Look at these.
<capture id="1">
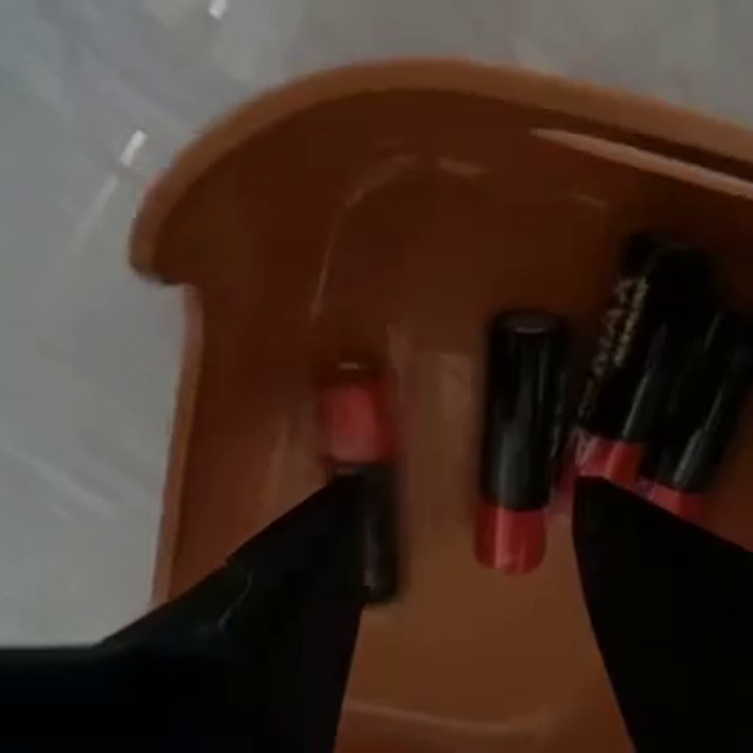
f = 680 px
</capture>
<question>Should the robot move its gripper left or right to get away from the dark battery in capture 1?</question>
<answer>left</answer>
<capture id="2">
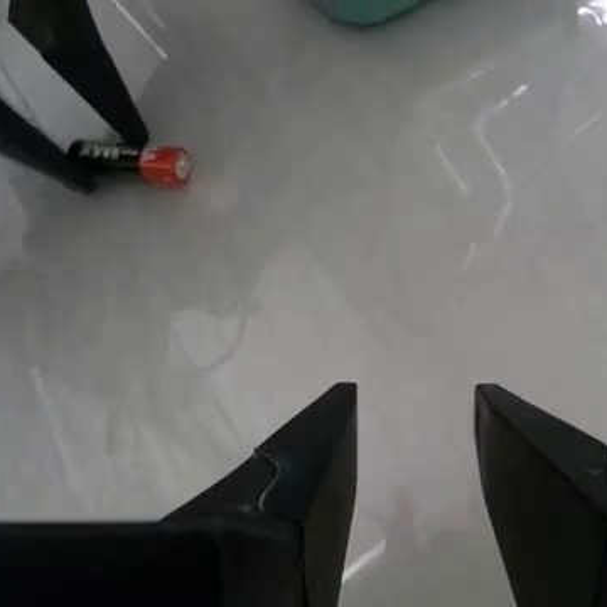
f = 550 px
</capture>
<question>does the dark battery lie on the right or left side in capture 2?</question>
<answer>left</answer>
